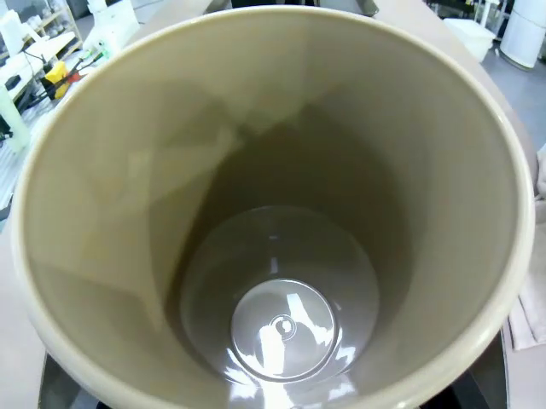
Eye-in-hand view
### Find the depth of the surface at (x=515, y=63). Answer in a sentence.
I'd estimate 6.5 ft.

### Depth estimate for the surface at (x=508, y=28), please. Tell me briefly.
About 6.2 ft.

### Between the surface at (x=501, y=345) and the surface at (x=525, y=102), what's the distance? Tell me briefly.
Roughly 8.2 ft in a straight line.

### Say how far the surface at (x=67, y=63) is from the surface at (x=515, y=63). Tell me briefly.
10.8 ft or so.

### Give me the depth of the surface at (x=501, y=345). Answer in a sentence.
It's about 0.4 ft away.

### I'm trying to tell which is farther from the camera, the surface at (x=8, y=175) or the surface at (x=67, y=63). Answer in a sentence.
The surface at (x=67, y=63) is farther.

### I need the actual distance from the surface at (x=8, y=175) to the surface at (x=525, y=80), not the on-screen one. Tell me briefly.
About 10.7 ft, straight-line.

